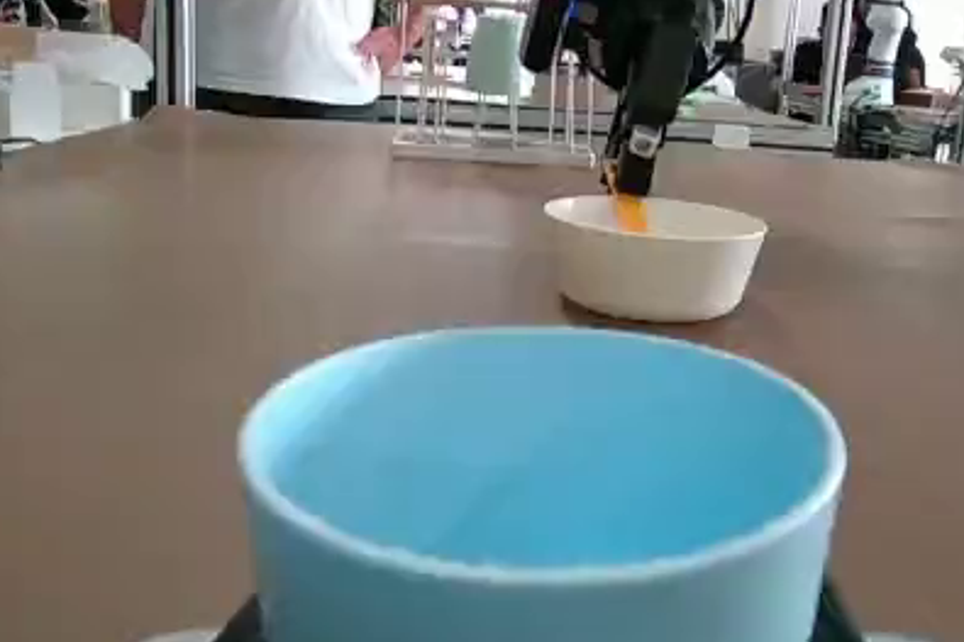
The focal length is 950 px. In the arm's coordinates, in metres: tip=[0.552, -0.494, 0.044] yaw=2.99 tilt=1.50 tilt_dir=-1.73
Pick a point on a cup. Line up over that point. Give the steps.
Cup: pixel (545, 591)
Where the gripper would land: (561, 562)
Gap right in the picture ≈ 0.001 m
Gap up in the picture ≈ -0.068 m
Picture right, in the arm's axes = (cos(yaw), sin(yaw)) = (cos(2.99), sin(2.99)) = (-0.989, 0.151)
Picture up, in the arm's axes = (-sin(yaw), cos(yaw)) = (-0.151, -0.989)
Move = gap right * picture right + gap up * picture up = 0.001 * (-0.989, 0.151) + (-0.068) * (-0.151, -0.989) = (0.009, 0.067) m
New position = tip + move = (0.552, -0.494) + (0.009, 0.067) = (0.561, -0.427) m
Length of the move = sqrt(0.009^2 + 0.067^2) = 0.068 m
Lined up to begin with (within 0.02 m)? 0.068 >= 0.02, so no
